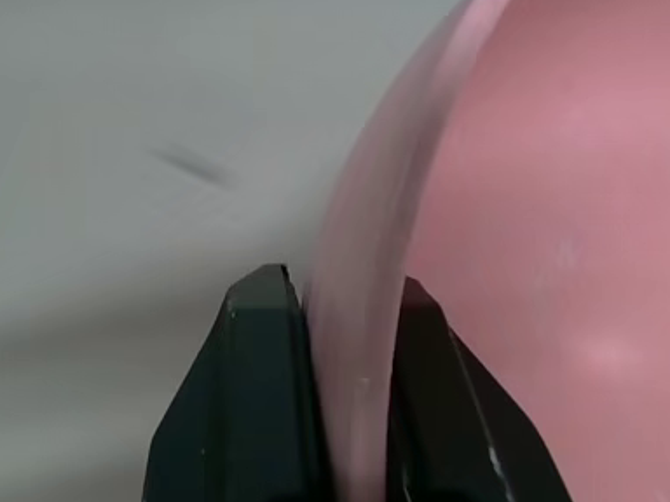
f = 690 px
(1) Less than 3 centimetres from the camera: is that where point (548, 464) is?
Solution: No.
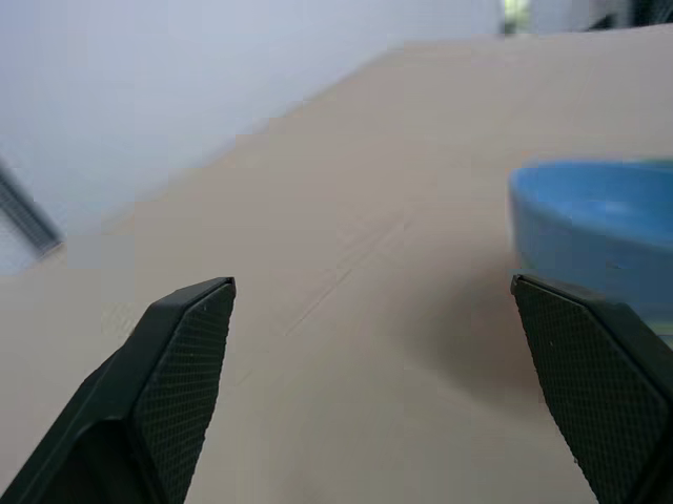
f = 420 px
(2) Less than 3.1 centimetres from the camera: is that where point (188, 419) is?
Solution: No.
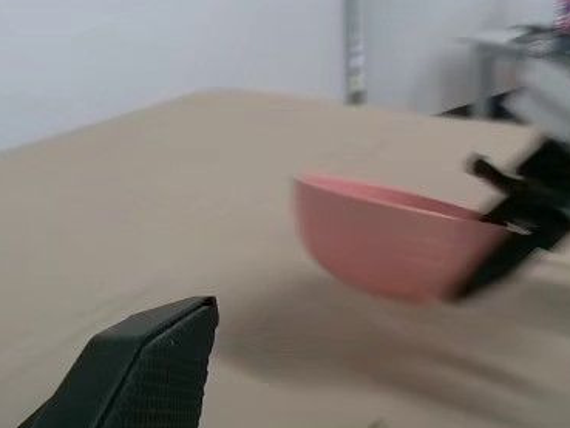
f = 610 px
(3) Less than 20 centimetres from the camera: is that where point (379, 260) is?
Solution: No.
